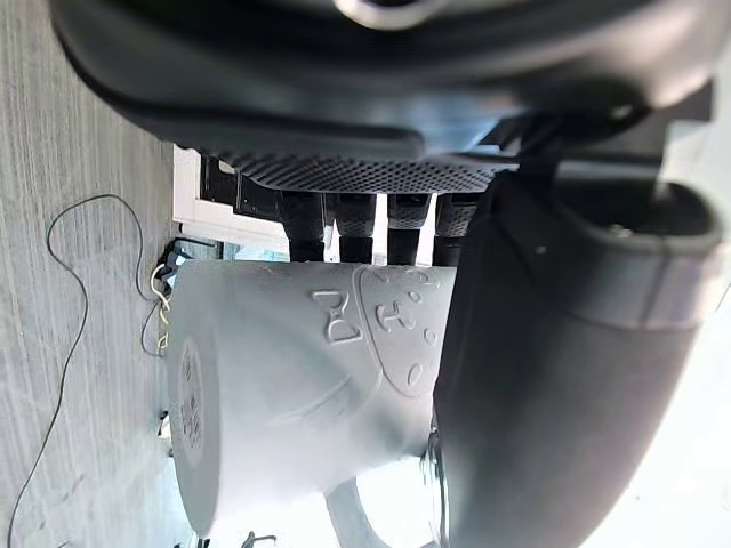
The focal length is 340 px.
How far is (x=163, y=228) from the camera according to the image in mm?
1480

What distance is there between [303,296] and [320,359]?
0.02 metres

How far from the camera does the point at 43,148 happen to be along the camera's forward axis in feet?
2.85

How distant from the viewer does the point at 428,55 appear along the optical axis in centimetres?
4.0

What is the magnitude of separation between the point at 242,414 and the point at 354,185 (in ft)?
0.19

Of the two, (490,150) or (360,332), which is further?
(360,332)

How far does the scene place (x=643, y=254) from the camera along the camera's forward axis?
4.1 centimetres

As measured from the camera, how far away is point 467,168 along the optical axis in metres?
0.07

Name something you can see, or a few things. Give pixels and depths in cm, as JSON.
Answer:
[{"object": "cup", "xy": [298, 387], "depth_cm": 7.5}]

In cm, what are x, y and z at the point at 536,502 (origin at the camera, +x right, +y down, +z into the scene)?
(2.5, 3.4, 5.4)

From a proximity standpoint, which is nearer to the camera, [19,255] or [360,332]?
[360,332]

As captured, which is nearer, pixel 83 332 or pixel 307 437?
pixel 307 437

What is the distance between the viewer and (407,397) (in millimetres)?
86

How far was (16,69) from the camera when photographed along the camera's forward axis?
0.75 metres

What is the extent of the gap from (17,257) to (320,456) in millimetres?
1203

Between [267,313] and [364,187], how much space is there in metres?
0.04

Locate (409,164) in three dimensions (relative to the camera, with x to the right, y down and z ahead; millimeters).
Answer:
(6, -27, 72)

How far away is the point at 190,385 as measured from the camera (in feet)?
0.28
